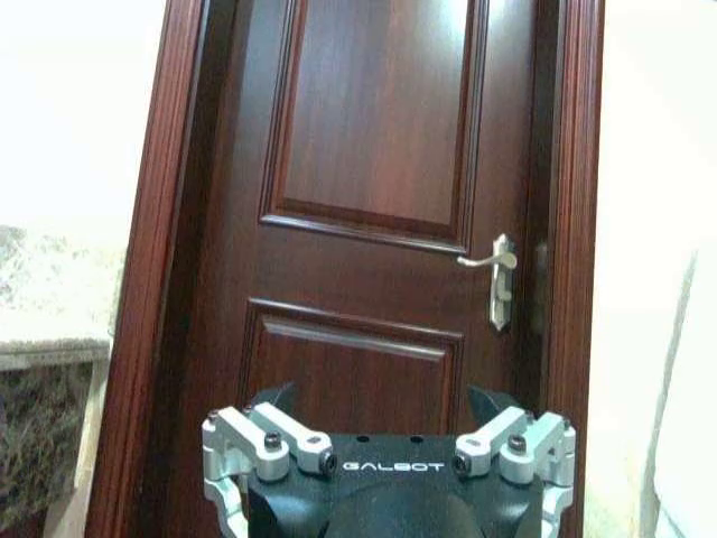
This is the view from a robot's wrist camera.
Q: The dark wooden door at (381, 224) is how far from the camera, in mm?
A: 758 mm
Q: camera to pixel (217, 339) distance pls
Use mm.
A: 734 mm
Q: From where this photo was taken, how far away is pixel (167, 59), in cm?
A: 67.5 cm
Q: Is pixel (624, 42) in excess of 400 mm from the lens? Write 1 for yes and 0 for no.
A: 1
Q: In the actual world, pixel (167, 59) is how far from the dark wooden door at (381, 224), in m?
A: 0.473 m
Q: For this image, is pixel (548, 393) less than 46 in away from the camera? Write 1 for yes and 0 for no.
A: 1
